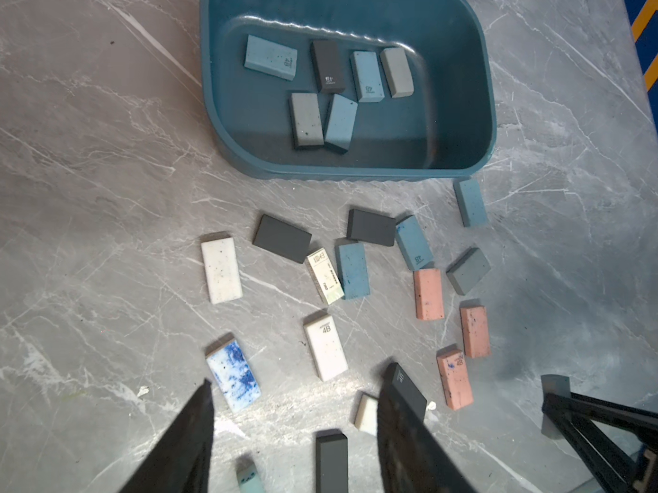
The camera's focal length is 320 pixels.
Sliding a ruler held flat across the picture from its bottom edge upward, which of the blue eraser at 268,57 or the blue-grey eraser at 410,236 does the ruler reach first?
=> the blue-grey eraser
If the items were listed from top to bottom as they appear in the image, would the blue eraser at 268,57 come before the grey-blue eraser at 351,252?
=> yes
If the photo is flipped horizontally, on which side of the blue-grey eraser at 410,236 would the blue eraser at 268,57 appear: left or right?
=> right
